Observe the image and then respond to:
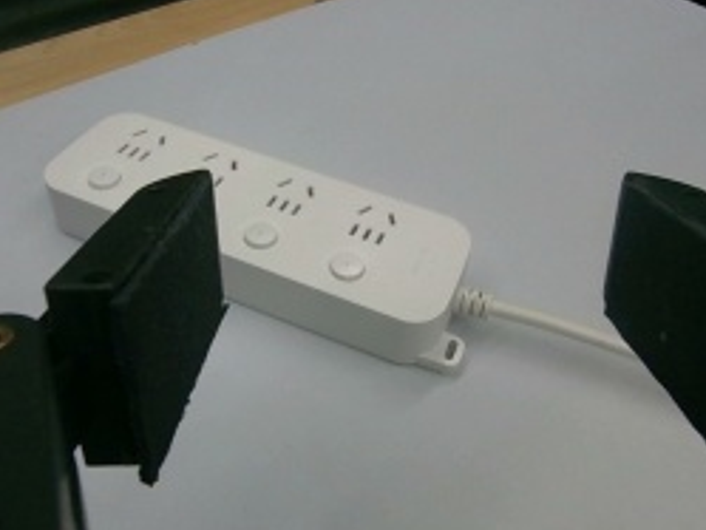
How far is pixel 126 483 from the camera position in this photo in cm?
23.6

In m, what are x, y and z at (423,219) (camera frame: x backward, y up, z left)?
(-0.295, 0.022, -0.034)

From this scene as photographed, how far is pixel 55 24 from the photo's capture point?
5.176ft

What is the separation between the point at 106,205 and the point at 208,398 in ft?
0.327

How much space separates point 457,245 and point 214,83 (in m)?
0.222

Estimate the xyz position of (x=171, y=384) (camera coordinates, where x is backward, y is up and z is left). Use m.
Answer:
(-0.089, -0.017, 0.026)

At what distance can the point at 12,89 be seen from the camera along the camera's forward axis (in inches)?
16.25

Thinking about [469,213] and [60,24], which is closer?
[469,213]

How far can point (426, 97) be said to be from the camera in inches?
16.41

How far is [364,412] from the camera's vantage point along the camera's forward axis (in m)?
0.260

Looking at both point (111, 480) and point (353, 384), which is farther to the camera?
point (353, 384)

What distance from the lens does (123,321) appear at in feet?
0.244

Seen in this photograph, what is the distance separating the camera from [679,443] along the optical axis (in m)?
0.256

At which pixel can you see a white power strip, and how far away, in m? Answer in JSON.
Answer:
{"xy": [259, 230], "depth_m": 0.281}

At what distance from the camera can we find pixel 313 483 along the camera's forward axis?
0.239 metres

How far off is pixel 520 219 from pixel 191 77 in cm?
23.8

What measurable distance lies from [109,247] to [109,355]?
0.050ft
